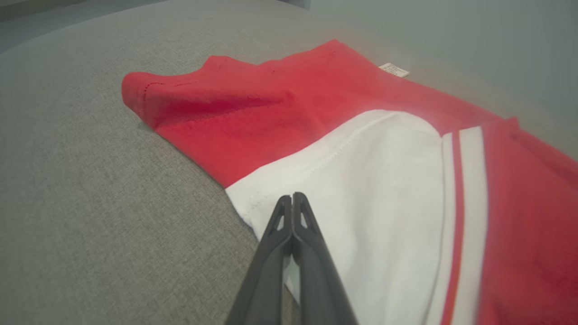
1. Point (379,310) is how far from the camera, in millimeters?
80 millimeters
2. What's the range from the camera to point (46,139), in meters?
0.177 meters
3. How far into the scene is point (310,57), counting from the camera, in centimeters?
21.3 centimeters
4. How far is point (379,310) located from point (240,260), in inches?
2.6 inches
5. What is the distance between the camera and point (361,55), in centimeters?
21.8 centimeters
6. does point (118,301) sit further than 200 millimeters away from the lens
nope
